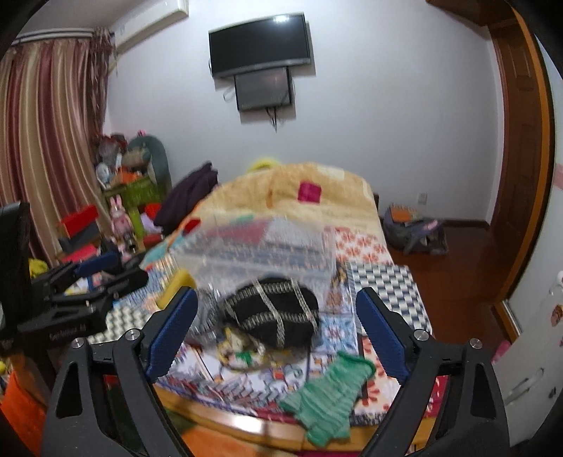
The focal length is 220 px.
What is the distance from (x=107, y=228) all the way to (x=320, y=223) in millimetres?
1771

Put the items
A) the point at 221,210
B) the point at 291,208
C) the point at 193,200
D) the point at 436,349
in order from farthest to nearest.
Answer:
the point at 193,200, the point at 221,210, the point at 291,208, the point at 436,349

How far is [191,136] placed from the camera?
1.574m

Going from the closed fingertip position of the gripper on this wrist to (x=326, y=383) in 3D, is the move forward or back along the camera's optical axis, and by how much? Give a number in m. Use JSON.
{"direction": "forward", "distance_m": 0.049}

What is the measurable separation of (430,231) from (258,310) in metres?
1.349

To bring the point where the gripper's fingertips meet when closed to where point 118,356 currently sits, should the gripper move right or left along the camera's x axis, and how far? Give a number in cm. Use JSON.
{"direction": "left", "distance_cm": 5.7}

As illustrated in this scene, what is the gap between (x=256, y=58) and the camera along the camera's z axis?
1131 millimetres

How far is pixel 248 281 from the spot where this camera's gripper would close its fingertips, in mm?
190

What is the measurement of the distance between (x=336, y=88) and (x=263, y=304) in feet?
4.978

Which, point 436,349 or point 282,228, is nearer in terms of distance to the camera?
point 436,349

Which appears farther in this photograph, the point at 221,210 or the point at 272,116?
the point at 272,116

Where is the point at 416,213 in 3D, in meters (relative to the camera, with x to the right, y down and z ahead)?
(0.978, -0.134, 1.274)

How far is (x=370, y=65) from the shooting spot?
106.3 centimetres

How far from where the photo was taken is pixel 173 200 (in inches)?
36.49

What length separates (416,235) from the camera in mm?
1171

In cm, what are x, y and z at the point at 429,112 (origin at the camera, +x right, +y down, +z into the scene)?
(113.5, -89.0, 111.1)

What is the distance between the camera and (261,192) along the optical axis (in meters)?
0.814

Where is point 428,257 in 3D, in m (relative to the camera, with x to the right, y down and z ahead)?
(1.034, 0.161, 1.198)

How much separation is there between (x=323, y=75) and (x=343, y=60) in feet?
0.639

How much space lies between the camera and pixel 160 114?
150.2 cm

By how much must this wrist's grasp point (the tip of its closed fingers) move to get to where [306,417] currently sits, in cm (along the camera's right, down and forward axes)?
(2.8, 13.5, 1.7)

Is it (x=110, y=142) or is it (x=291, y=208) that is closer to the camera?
(x=291, y=208)

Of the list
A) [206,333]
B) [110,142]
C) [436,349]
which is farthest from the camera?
[110,142]

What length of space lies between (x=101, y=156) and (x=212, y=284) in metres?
2.130

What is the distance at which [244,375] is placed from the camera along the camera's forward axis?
0.216 meters

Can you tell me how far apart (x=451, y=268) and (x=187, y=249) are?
148.1 cm

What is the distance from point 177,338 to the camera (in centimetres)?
8.1
